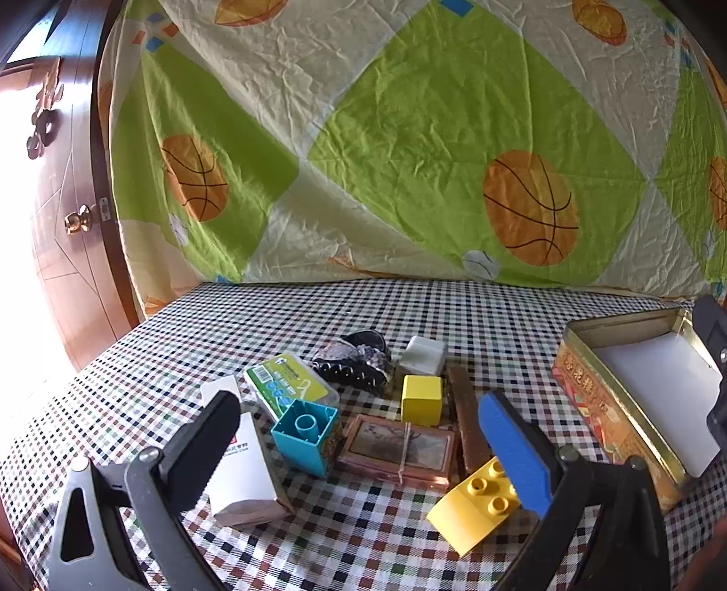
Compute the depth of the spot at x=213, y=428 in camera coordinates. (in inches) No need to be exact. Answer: 3 inches
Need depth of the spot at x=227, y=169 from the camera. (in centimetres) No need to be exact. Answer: 39 centimetres
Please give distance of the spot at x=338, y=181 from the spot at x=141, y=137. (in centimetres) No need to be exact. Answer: 42 centimetres
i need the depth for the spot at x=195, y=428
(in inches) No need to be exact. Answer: 3 inches
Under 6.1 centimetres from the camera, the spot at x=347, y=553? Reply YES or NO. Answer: NO
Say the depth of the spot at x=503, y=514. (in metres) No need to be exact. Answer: 0.09 metres
